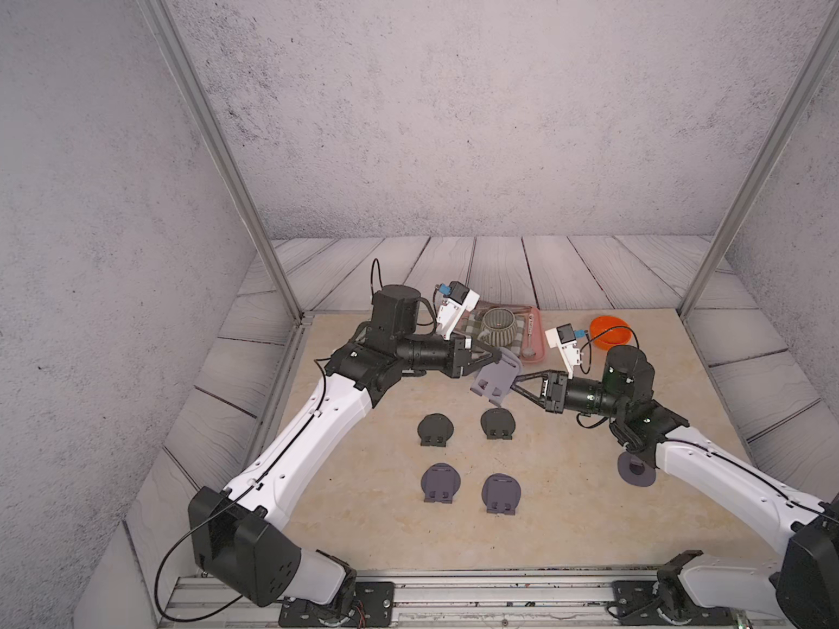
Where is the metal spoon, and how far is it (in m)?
(527, 353), 1.109 m
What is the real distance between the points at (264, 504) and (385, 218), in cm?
78.8
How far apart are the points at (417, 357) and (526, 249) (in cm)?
61.7
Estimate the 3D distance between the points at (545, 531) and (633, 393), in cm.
40.7
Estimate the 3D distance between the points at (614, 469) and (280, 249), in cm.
100.8
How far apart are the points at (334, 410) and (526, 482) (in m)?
0.550
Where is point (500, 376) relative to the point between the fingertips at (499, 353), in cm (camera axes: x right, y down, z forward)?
0.4, 4.0, 1.3
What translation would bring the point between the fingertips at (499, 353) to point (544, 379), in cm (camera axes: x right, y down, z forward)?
7.5, 4.3, -0.5
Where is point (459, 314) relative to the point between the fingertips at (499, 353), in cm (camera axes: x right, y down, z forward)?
-6.5, -6.2, -5.3
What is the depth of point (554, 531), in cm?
83.5
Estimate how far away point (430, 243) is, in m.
1.100
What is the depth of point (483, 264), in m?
1.145
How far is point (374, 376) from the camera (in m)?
0.528
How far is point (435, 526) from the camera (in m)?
0.845
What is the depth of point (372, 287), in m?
0.563
